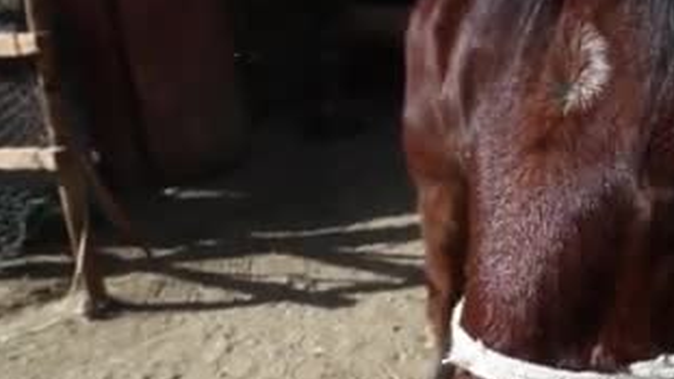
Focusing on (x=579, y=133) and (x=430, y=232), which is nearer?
(x=579, y=133)

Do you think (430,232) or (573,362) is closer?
(573,362)

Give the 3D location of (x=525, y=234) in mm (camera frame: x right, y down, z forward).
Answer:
(240, 58, 1304)

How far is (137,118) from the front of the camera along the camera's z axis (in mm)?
6781

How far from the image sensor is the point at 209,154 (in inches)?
276

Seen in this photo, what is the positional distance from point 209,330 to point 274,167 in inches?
96.6

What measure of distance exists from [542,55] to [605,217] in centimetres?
25

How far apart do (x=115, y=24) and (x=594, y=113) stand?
224 inches

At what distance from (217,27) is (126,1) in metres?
0.69

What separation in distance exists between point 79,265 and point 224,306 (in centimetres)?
73

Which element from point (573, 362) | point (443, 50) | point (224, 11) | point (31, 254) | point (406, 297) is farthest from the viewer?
point (224, 11)

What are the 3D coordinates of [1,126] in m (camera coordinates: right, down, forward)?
(-1.74, -0.33, 5.53)

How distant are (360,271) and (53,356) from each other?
1557mm

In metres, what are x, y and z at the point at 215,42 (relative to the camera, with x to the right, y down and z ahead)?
(-0.81, -0.99, 7.05)

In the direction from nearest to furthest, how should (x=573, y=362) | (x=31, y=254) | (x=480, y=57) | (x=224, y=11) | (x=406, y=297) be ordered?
(x=573, y=362) < (x=480, y=57) < (x=406, y=297) < (x=31, y=254) < (x=224, y=11)

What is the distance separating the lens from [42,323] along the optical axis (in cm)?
514

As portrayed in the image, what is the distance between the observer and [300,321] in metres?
4.85

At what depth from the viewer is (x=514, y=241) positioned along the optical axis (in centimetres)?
131

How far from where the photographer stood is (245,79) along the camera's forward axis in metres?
8.60

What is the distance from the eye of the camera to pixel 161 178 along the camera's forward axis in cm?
691

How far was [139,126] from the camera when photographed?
268 inches

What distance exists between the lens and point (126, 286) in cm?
548

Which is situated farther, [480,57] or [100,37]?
[100,37]
